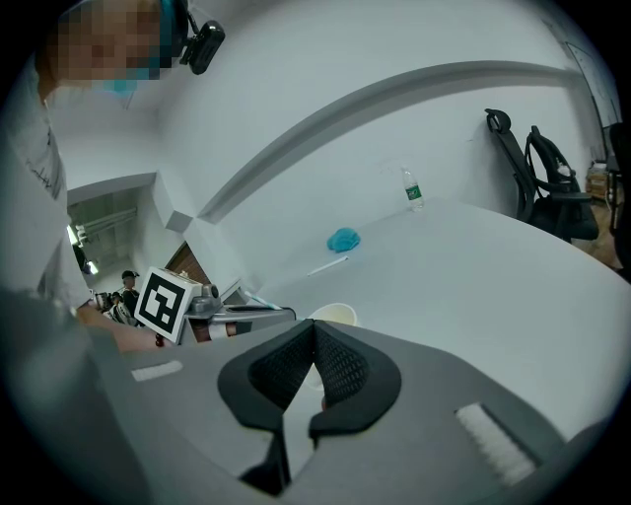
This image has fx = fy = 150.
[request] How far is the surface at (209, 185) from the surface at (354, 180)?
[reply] Close to 117.6 cm.
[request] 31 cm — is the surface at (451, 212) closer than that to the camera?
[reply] No.
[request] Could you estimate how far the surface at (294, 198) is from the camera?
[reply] 105.5 cm, roughly.
